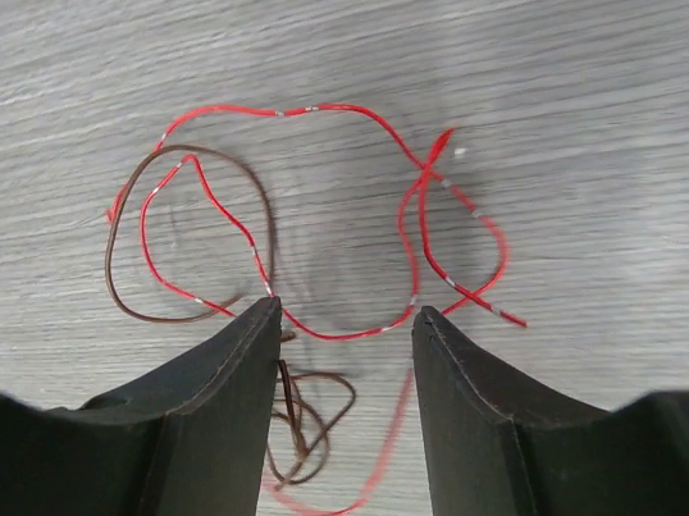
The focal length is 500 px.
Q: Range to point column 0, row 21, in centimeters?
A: 19.3 centimeters
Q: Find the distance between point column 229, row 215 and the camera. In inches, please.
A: 7.3 inches
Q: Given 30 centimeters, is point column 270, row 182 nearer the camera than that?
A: yes
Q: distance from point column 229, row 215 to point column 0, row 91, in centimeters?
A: 11.0 centimeters
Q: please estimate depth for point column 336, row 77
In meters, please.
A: 0.161 meters
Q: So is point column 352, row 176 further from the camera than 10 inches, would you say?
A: no
